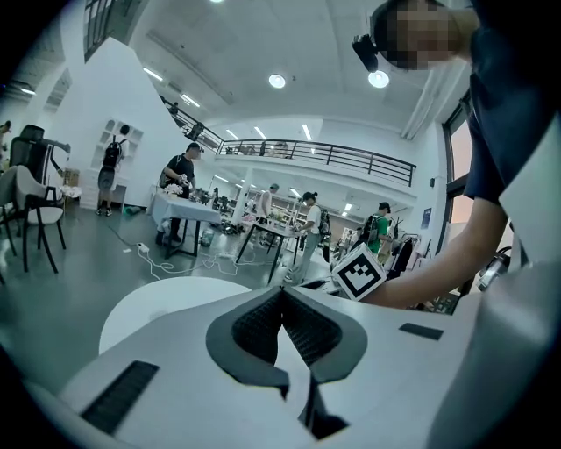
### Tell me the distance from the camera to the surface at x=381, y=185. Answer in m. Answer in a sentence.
The camera is separated from the surface at x=381, y=185 by 3.32 metres.

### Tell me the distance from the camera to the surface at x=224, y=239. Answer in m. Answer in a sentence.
The camera is separated from the surface at x=224, y=239 by 3.20 metres.

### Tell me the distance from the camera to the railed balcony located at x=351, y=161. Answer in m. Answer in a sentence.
The camera is separated from the railed balcony located at x=351, y=161 by 3.94 metres.

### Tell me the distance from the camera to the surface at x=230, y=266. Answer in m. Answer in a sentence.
The camera is separated from the surface at x=230, y=266 by 1.98 metres.

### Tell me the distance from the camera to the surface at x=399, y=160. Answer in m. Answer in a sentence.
The camera is separated from the surface at x=399, y=160 by 3.23 metres.

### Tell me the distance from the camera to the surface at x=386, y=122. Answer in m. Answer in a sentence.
The camera is separated from the surface at x=386, y=122 by 3.34 metres.

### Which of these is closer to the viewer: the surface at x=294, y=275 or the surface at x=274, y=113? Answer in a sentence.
Of the surface at x=294, y=275 and the surface at x=274, y=113, the lower depth value goes to the surface at x=294, y=275.

